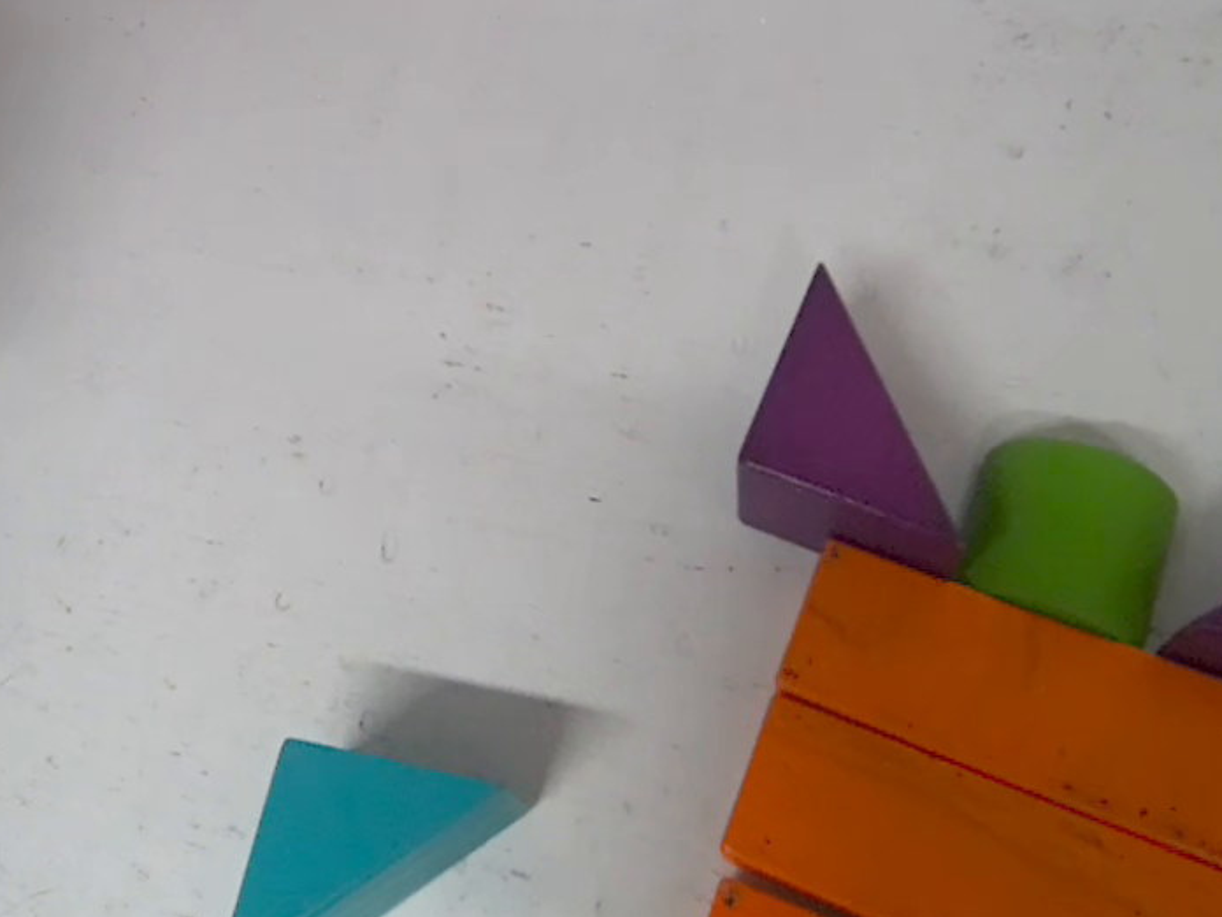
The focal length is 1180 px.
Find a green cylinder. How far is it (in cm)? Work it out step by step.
Pixel: (1071, 541)
Endpoints: (1048, 616), (1092, 444)
Apparent size = √((1092 - 1048)² + (616 - 444)²) = 178 px
Physical size ≈ 3.2 cm
Depth = focal length · physical size / apparent size = 1180 · 3.2 / 178 = 21.2 cm
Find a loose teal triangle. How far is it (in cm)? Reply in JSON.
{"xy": [343, 849], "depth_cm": 20.2}
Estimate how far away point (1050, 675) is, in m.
0.21
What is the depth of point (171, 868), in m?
0.23
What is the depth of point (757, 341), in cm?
25.3
